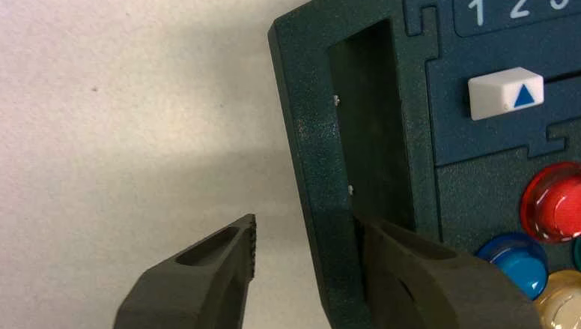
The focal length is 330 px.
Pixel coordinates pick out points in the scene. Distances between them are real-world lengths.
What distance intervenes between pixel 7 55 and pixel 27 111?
28mm

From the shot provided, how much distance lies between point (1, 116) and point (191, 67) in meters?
0.10

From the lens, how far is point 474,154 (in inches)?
4.47

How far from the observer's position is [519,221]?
12.1 centimetres

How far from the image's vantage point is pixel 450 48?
0.345 feet

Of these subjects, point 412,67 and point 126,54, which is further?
point 126,54

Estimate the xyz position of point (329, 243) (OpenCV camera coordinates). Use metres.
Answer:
(0.014, 0.028, 0.114)

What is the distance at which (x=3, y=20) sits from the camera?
0.504 feet

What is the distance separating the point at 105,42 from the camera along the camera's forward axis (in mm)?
162

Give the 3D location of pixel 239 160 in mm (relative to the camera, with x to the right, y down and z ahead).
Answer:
(-29, -2, 185)

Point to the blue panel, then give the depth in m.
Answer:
[481,130], 0.112 m

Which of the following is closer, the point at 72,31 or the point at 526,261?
the point at 526,261

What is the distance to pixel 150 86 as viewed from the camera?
0.17 metres

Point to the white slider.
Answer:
[506, 92]

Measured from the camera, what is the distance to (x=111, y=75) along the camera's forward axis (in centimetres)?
16.6

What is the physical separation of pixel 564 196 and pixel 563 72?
4.2 centimetres

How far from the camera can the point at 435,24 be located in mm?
103

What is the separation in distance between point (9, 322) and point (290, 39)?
22.9 cm

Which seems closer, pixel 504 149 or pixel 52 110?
pixel 504 149
